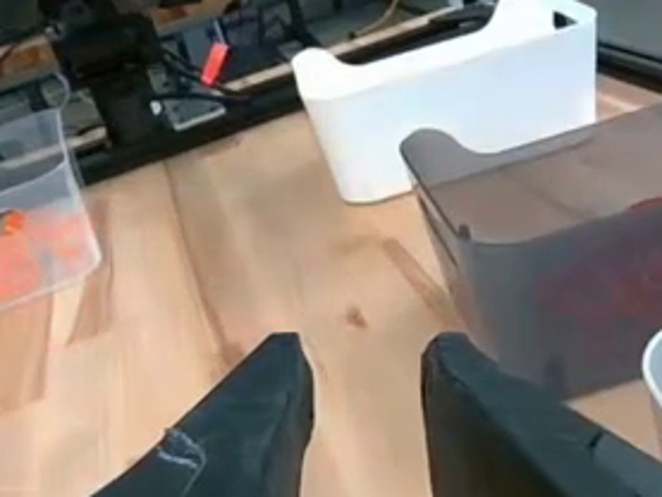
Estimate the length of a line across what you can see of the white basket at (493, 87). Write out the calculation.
Physical size ≈ 17.9 cm
Edges: (316, 133), (593, 51)
Apparent size = √((593 − 316)² + (133 − 51)²) = 289 px
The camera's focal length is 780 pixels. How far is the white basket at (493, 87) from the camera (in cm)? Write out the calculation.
Depth = focal length × physical size / apparent size = 780 × 17.9 / 289 = 48.3 cm
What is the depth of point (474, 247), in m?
0.282
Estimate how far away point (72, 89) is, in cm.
68.7
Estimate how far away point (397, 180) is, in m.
0.516
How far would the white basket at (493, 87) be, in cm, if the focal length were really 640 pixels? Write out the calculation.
Depth = focal length × physical size / apparent size = 640 × 17.9 / 289 = 39.6 cm
